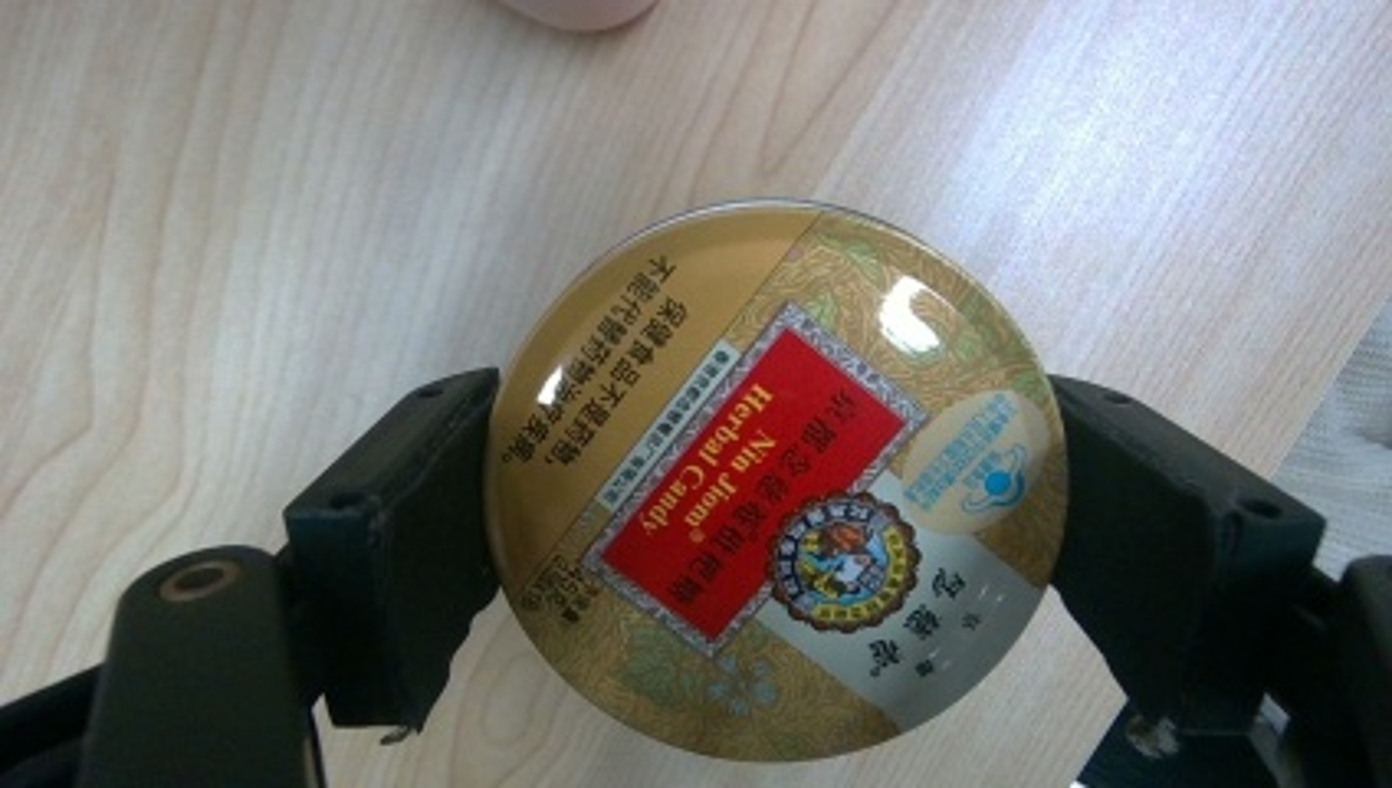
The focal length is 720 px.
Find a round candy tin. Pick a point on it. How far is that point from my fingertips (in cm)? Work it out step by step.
Where the fingertips would meet: pixel (756, 442), depth ≈ 11.4 cm
Round candy tin: pixel (779, 484), depth ≈ 8.1 cm
Forward = object depth − fingertip depth = 8.1 − 11.4 = -3.3 cm
Right of the fingertips ≈ 0.0 cm
Down from the fingertips ≈ 0.3 cm
Distance = √(forward² + right² + down²) = √((-3.3)² + 0.0² + 0.3²) = 3.3 cm
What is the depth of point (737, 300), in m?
0.078
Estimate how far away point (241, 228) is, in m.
0.160
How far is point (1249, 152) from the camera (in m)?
0.143
